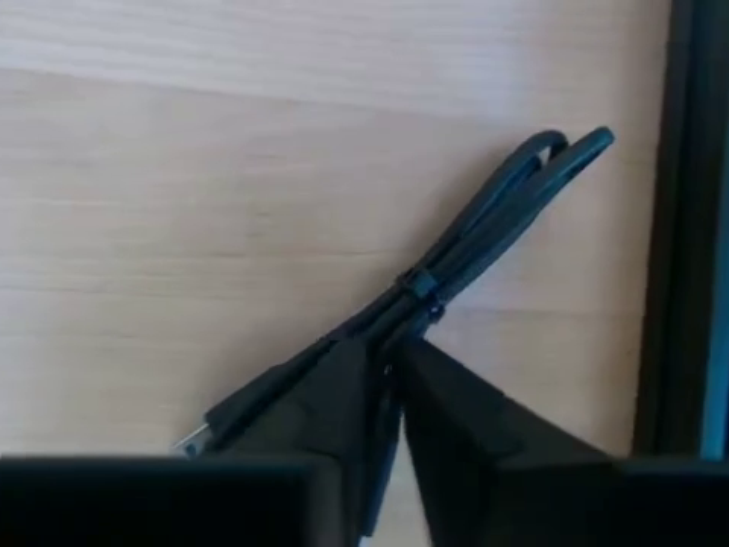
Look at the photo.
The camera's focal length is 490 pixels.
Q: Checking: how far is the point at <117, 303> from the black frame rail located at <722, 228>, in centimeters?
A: Roughly 14.6 centimeters
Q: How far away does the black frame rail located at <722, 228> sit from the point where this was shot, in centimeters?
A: Roughly 12.4 centimeters
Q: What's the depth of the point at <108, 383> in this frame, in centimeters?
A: Roughly 11.1 centimeters
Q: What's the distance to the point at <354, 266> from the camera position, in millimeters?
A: Roughly 122 millimeters
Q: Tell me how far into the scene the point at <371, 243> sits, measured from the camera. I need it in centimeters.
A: Roughly 12.3 centimeters
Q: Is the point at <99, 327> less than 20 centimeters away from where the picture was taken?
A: Yes
